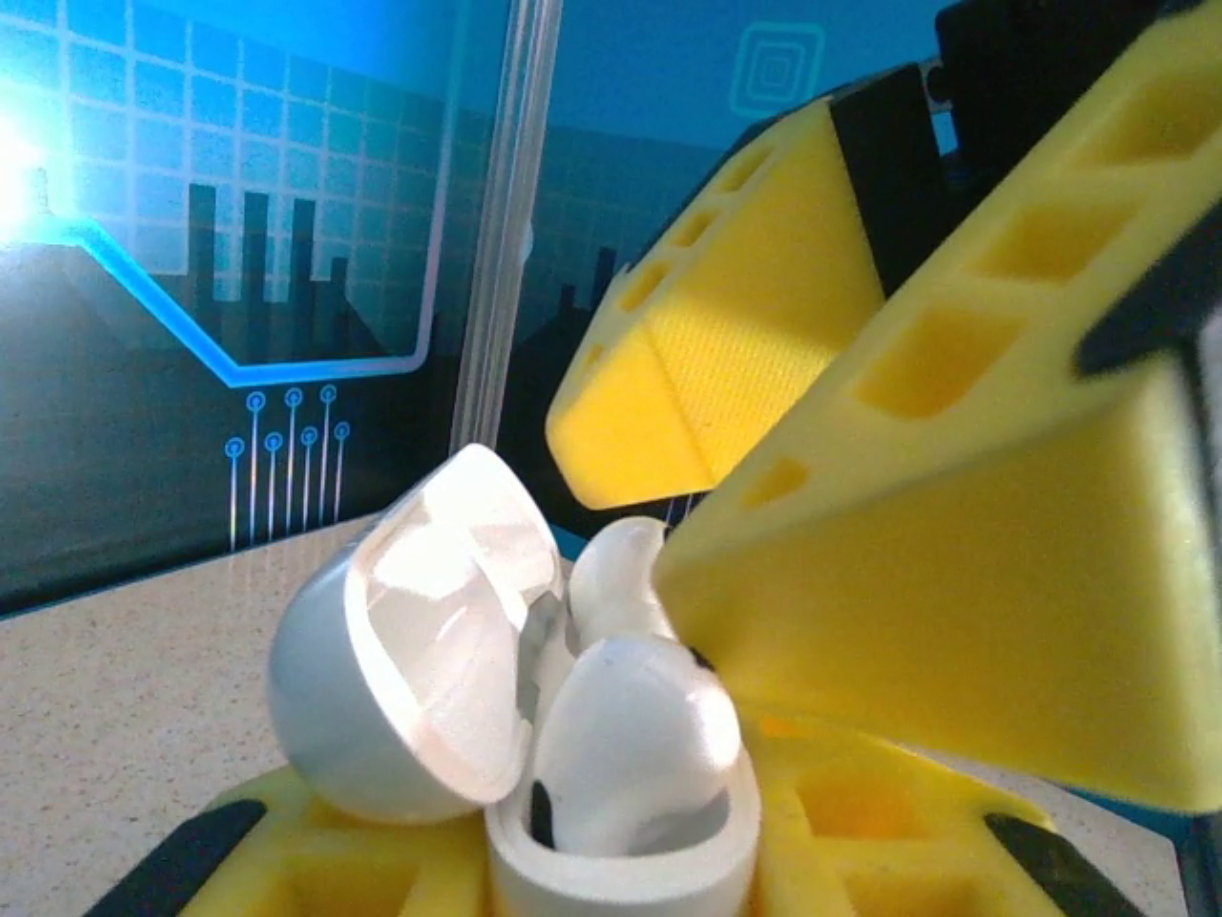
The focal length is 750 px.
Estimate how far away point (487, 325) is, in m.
0.810
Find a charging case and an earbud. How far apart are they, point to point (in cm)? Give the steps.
Charging case: pixel (417, 663), depth: about 5.5 cm
Earbud: pixel (638, 744), depth: about 5.5 cm
Difference in the image plane: about 1.8 cm
Depth difference = 5.5 - 5.5 = 0.0 cm
Total distance = sqrt(difference in the image plane^2 + depth difference^2) = sqrt(1.8^2 + 0.0^2) = 1.8 cm
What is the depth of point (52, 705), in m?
0.430
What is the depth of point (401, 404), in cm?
77.5
